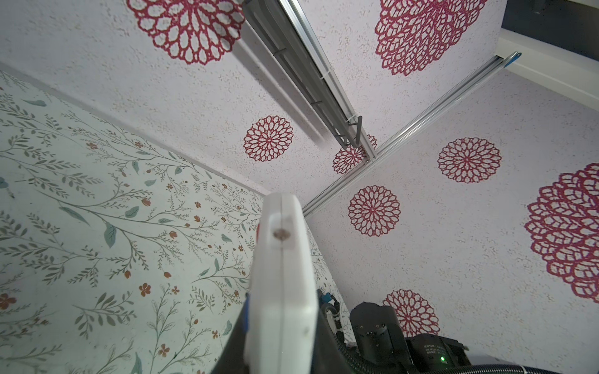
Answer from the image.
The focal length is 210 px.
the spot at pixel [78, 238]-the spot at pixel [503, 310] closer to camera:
the spot at pixel [78, 238]
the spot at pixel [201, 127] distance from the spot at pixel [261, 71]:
210 mm
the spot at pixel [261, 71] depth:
526 mm
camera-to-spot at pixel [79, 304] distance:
240 mm
